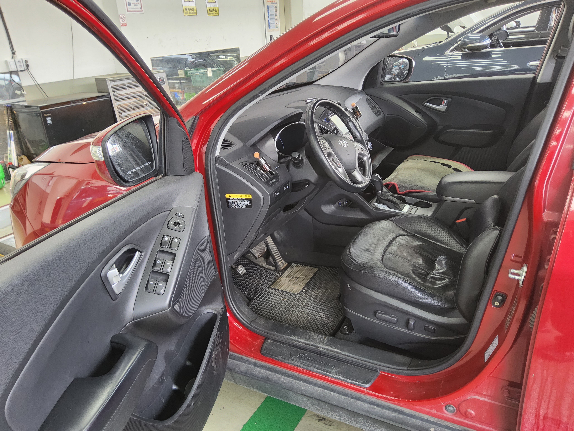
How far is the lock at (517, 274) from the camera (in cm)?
93.3
